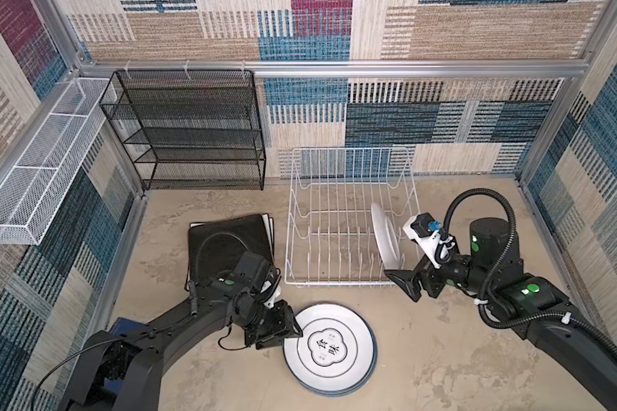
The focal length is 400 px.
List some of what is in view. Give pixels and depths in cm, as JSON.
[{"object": "black mesh shelf rack", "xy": [165, 123], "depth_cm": 110.7}]
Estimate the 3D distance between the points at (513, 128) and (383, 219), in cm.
51.6
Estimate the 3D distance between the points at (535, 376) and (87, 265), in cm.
106.8
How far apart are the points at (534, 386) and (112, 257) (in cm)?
108.8
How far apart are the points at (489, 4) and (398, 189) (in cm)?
51.5
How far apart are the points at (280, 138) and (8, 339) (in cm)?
76.7
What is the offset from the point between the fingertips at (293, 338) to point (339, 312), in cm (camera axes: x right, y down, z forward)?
10.3, -4.4, 5.0
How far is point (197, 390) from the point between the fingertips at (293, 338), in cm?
22.8
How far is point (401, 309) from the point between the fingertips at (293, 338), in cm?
27.4
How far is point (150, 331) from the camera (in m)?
0.502
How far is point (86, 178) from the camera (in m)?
0.999
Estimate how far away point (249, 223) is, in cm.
108.7
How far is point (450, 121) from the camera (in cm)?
112.3
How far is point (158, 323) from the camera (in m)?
0.521
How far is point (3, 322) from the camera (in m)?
0.732
